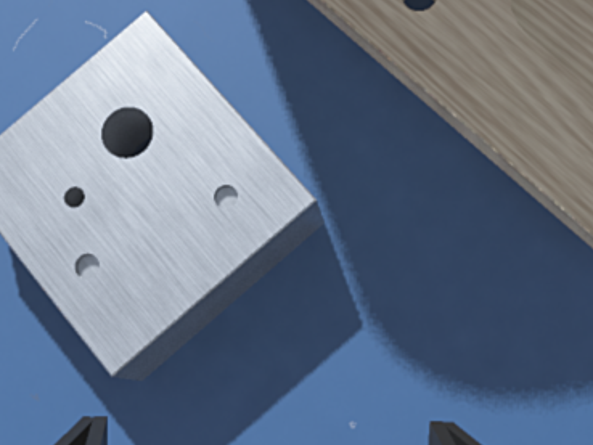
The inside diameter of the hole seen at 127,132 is 0.017 m.
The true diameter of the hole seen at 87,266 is 0.008 m.
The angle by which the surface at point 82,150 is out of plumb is 90°.
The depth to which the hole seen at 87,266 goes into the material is 0.004 m.
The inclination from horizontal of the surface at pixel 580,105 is 0°.
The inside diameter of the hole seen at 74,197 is 0.007 m.
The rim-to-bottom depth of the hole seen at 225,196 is 0.003 m.
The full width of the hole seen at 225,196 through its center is 0.007 m.
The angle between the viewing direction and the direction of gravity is 12°.
